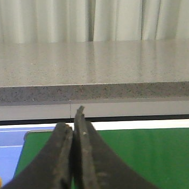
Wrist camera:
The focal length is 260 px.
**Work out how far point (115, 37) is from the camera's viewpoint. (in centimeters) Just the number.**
116.4

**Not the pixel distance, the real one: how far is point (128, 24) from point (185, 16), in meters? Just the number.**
0.253

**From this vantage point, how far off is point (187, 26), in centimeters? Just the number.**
118.3

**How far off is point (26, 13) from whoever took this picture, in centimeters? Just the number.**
109.1

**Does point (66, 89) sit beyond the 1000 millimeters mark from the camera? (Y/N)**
N

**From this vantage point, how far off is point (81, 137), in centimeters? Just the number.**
9.8

